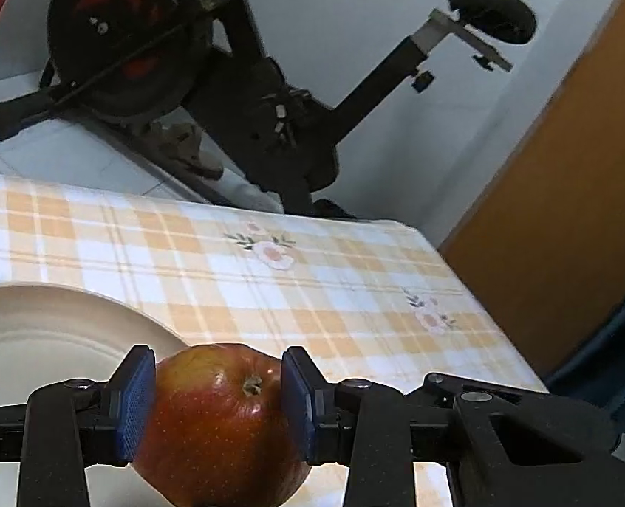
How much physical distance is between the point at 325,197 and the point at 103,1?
0.796 m

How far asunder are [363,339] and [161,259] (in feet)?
0.574

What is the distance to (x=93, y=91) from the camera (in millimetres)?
1288

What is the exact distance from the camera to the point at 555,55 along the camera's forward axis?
1.243 metres

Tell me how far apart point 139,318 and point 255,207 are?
1175 mm

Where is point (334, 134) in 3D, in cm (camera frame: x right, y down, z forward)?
(5.1, -25.7, 118.9)

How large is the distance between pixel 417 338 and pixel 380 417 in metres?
0.413

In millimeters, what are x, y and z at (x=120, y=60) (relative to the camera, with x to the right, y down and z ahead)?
(-453, -469, 1215)

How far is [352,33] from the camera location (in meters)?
1.343

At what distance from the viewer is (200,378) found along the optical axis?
6.20 inches

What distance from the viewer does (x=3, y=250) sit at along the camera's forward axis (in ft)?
1.023

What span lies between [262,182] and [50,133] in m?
0.561

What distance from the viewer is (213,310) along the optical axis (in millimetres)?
383

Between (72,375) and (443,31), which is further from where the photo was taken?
(443,31)

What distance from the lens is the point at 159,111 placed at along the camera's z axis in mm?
1288

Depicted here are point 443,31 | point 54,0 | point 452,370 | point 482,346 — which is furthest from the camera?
point 54,0

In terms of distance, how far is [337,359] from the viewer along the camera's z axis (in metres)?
0.413

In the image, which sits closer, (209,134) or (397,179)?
(209,134)

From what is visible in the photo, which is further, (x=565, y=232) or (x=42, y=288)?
(x=565, y=232)

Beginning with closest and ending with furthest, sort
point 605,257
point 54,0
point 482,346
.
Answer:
point 482,346
point 605,257
point 54,0

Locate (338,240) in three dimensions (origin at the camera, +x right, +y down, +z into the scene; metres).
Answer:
(0.027, -0.013, 0.561)

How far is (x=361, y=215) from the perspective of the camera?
1552 millimetres

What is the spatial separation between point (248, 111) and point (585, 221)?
76.6 cm
